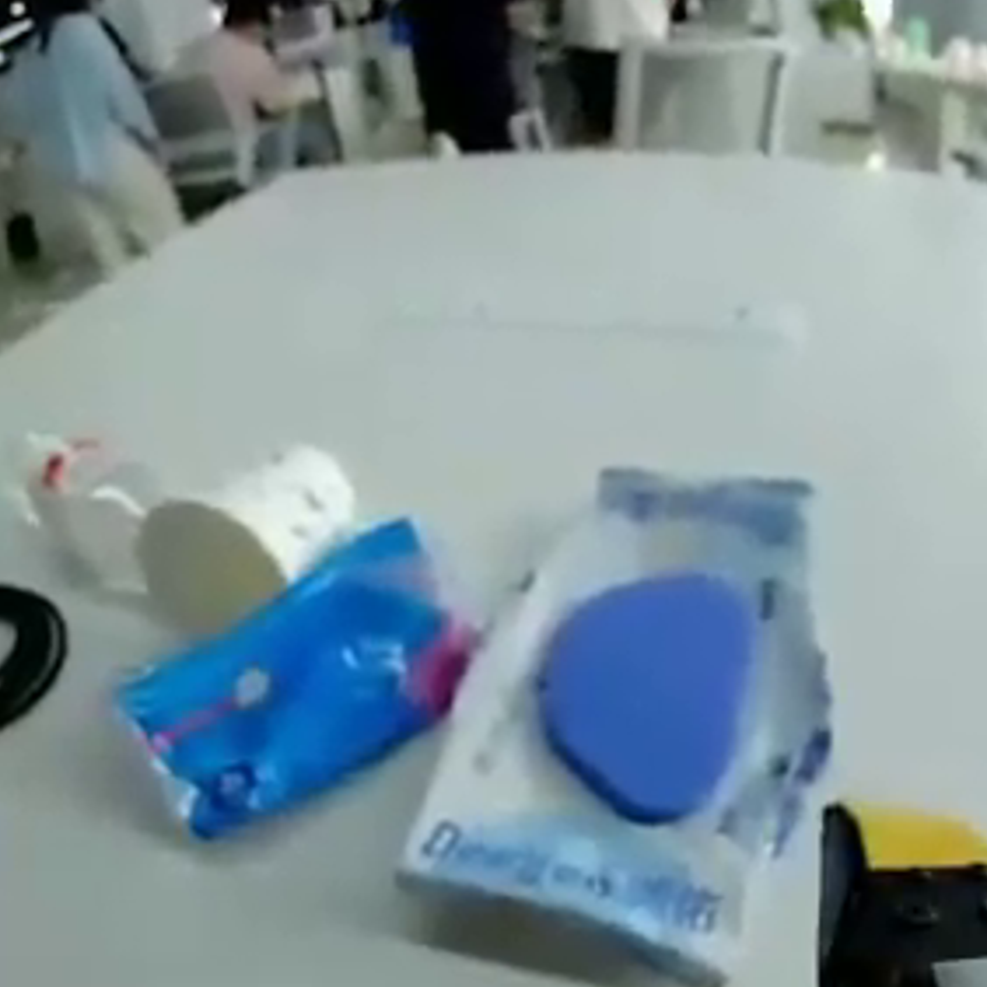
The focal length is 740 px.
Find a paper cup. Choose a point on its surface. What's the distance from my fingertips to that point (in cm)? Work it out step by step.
Where the fingertips would meet: pixel (447, 795), depth ≈ 12.8 cm
Paper cup: pixel (218, 551), depth ≈ 26.9 cm
Ahead = object depth - fingertip depth = 26.9 - 12.8 = 14.1 cm
Right of the fingertips ≈ -7.3 cm
Down from the fingertips ≈ -3.4 cm
Straight-line distance = sqrt(ahead^2 + right^2 + down^2) = sqrt(14.1^2 + (-7.3)^2 + (-3.4)^2) = 16.2 cm
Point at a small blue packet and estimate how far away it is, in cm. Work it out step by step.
Pixel: (267, 715)
Edge pixels: (258, 610), (355, 768)
Size in pixels = sqrt((355 - 258)^2 + (768 - 610)^2) = 185 px
Physical size ≈ 6.5 cm
Depth = focal length * physical size / size in pixels = 740 * 6.5 / 185 = 26.0 cm
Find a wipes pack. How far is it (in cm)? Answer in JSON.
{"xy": [638, 726], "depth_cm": 22.6}
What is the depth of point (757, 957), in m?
0.164
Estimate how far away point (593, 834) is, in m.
0.202
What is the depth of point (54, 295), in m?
3.605
